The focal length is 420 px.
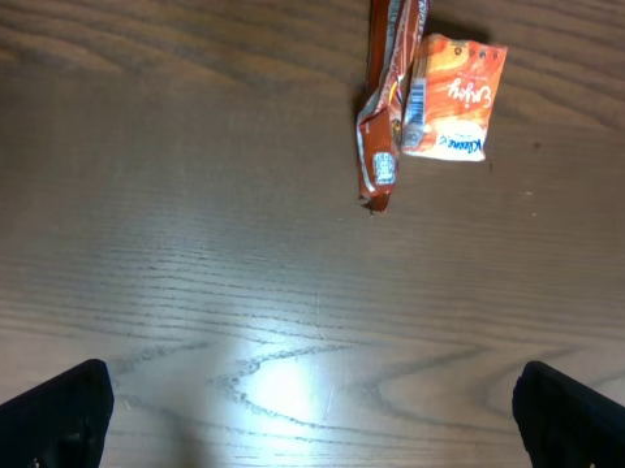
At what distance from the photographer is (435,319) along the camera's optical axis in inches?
12.98

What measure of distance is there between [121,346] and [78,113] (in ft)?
0.53

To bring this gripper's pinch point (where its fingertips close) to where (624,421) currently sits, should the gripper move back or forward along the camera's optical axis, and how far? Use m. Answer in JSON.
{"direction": "back", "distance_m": 0.030}

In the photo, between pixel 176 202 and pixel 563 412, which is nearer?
pixel 563 412

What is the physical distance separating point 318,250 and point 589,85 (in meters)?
0.23

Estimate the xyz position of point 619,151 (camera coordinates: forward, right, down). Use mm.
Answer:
(319, 233, -63)

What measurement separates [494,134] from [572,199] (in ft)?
0.28

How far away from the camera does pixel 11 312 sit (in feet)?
0.94

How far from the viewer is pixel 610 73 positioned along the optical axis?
0.30m

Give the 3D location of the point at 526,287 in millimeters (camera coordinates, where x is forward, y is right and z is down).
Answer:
(335, 170, 43)

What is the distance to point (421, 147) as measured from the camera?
26.9 centimetres

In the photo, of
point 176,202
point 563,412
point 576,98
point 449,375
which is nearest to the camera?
point 563,412

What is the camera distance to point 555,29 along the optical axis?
0.955ft

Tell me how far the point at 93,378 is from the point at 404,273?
0.841 ft

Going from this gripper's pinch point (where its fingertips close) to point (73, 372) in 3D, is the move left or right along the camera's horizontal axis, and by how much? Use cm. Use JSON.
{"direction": "left", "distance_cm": 4.7}

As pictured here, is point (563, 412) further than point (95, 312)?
No

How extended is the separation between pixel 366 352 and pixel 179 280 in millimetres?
152

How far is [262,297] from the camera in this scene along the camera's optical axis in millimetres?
307

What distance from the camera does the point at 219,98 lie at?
0.893 feet

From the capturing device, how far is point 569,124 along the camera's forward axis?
0.31 metres

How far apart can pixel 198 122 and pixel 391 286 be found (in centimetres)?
18.0

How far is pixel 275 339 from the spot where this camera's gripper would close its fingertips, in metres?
0.23

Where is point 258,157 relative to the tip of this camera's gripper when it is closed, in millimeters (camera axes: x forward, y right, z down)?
(189, -35, -85)

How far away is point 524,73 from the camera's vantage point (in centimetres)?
29.5

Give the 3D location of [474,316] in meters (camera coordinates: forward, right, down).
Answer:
(0.334, 0.128, 0.066)

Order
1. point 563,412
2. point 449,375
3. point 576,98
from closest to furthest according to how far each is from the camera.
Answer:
1. point 563,412
2. point 576,98
3. point 449,375

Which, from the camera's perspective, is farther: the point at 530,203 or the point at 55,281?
the point at 530,203
